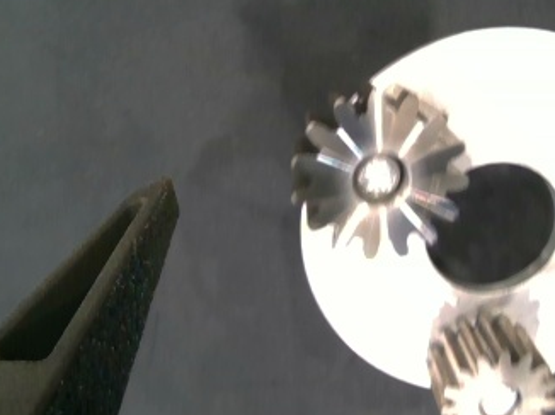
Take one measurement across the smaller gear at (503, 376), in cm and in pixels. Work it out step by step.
Actual size ≈ 4.0 cm
Edges: (436, 401), (543, 362)
Size in the image = √((543 - 436)² + (401 - 362)²) = 114 px
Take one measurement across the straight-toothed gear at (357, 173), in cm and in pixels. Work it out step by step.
Actual size ≈ 4.6 cm
Edges: (294, 177), (455, 168)
Size in the image = √((455 - 294)² + (177 - 168)²) = 161 px
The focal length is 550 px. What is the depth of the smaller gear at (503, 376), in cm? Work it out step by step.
Depth = focal length · actual size / size in the image = 550 · 4.0 / 114 = 19.3 cm
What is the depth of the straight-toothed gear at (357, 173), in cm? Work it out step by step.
Depth = focal length · actual size / size in the image = 550 · 4.6 / 161 = 15.7 cm
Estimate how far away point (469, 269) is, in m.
0.208
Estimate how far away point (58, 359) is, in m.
0.075
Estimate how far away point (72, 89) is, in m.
0.178
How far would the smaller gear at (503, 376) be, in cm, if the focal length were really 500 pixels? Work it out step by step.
Depth = focal length · actual size / size in the image = 500 · 4.0 / 114 = 17.5 cm
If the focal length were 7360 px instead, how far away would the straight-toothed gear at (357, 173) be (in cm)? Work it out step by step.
Depth = focal length · actual size / size in the image = 7360 · 4.6 / 161 = 210.3 cm
